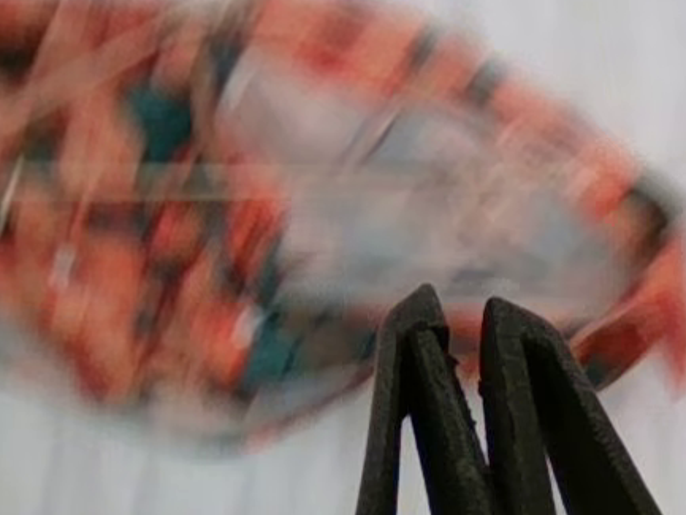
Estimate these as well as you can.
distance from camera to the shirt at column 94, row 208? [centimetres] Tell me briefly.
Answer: Its depth is about 62.8 centimetres.
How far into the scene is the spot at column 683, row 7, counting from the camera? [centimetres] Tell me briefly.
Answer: Somewhere near 62.2 centimetres.
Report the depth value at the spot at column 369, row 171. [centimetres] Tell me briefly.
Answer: I'd say 58.8 centimetres.
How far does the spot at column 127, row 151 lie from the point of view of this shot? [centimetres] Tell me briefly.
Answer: 62.4 centimetres or so.
